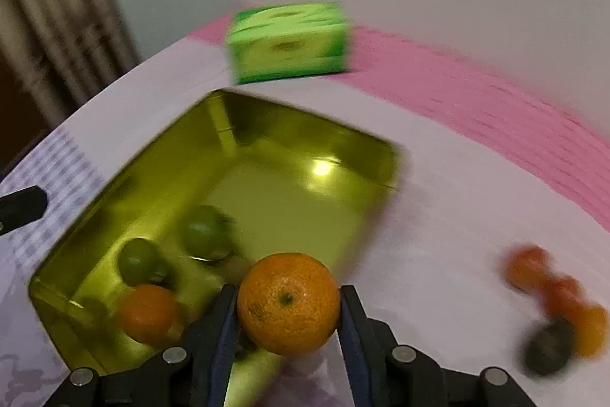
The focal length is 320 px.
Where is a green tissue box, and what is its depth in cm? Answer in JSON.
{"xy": [290, 42], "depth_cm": 30.4}
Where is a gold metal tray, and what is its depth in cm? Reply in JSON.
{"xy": [290, 135], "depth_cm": 25.8}
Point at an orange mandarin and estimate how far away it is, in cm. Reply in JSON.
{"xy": [288, 302], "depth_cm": 10.2}
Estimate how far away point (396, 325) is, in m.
0.181
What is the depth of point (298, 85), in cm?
33.4
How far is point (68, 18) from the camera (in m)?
0.720
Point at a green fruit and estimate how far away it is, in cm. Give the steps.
Location: (207, 231)
Opposite edges: (184, 249), (231, 222)
Size in the image = sqrt((231 - 184)**2 + (249 - 222)**2) = 54 px
Physical size ~ 3.7 cm
Depth = focal length * physical size / size in the image = 320 * 3.7 / 54 = 21.9 cm
